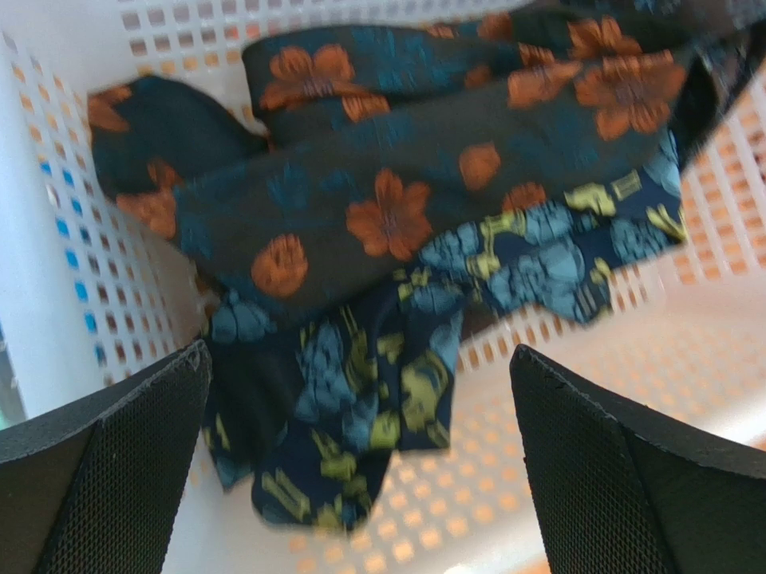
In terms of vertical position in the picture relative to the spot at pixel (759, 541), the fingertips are further up.
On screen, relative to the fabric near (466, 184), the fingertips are lower.
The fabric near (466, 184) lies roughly 11.7 cm from the fingertips.
